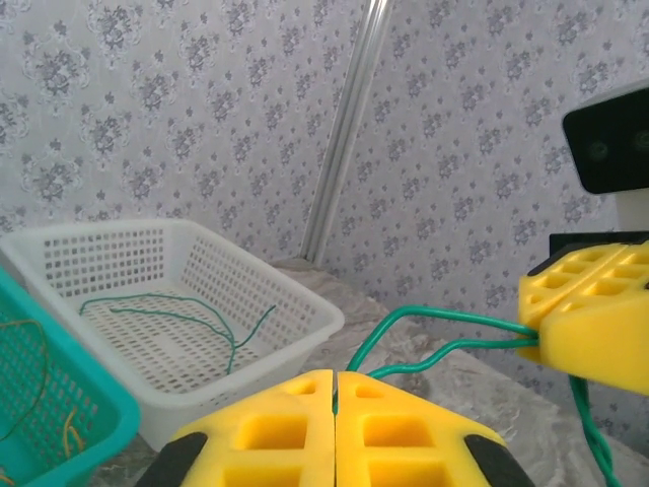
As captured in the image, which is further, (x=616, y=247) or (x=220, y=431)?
(x=616, y=247)

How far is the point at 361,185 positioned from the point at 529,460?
0.586 m

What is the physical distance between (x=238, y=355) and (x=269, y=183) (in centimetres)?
37.4

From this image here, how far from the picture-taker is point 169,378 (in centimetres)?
44.9

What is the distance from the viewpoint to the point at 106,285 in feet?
1.842

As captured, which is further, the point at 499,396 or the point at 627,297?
the point at 499,396

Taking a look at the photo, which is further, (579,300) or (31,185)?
(31,185)

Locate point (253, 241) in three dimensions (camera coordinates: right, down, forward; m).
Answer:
(-0.156, -0.004, 0.815)

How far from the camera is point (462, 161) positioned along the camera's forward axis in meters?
0.744

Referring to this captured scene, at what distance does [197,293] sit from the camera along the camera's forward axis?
2.015 feet

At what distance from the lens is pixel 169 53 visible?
1.754 ft

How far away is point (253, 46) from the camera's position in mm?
630

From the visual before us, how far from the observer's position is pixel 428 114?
2.537 ft

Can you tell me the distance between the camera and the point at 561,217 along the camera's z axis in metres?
0.657

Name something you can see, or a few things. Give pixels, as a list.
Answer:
- dark green cable [446,314]

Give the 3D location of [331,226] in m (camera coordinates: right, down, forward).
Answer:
(0.004, -0.041, 0.941)

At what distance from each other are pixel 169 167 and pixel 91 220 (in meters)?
0.133

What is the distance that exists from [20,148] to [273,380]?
390mm
